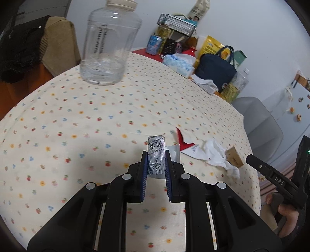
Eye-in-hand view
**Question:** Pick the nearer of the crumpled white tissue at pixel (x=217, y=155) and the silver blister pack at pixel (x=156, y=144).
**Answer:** The silver blister pack is closer to the camera.

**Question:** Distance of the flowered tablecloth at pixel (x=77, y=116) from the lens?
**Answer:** The flowered tablecloth at pixel (x=77, y=116) sits about 17.1 centimeters away.

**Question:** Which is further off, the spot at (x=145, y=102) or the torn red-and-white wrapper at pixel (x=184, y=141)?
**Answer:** The farther one is the spot at (x=145, y=102).

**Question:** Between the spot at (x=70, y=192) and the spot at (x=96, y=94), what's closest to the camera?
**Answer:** The spot at (x=70, y=192), I think.

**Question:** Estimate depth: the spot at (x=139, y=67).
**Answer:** About 39.4 centimeters.

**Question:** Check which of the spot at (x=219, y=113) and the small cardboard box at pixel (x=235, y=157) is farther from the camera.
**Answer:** the spot at (x=219, y=113)

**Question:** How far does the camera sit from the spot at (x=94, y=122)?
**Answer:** Roughly 17.9 centimeters from the viewpoint.

